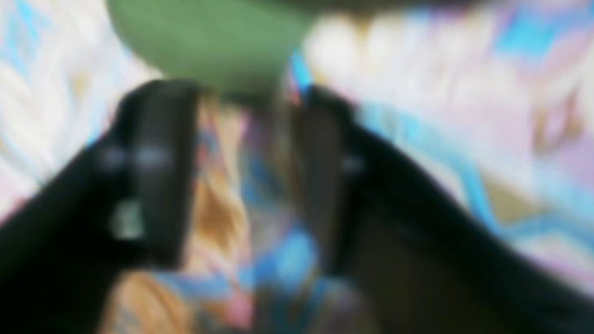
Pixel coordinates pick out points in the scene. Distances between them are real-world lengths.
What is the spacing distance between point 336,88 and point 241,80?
0.031m

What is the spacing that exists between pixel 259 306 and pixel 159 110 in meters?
0.079

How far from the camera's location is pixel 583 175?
0.423 ft

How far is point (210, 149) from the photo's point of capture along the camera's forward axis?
14.9cm

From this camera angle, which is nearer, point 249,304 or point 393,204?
point 393,204

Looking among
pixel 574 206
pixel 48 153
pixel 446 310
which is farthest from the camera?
pixel 48 153

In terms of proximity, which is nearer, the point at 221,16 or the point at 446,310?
the point at 446,310

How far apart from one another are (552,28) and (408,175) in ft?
0.261

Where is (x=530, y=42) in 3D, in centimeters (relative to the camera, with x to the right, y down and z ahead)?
(6.5, -3.6, 13.3)

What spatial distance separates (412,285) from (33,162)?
150 millimetres

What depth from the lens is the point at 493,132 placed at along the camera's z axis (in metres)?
0.133

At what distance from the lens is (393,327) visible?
0.281ft

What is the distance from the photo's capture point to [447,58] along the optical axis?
13.7cm

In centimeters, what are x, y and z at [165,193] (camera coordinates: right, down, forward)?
(-2.6, 0.5, 8.7)

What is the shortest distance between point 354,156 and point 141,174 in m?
0.042

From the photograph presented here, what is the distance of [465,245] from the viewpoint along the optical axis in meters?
0.071

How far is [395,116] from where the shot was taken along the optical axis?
0.138 m

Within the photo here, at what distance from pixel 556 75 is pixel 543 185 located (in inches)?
1.22

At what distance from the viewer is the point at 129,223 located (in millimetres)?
89

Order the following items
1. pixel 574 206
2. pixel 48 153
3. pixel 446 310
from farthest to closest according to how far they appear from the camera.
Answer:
pixel 48 153
pixel 574 206
pixel 446 310

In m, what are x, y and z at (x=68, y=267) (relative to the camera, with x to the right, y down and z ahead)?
(-0.037, 0.017, 0.070)

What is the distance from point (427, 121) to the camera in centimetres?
13.7

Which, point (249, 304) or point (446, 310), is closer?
point (446, 310)
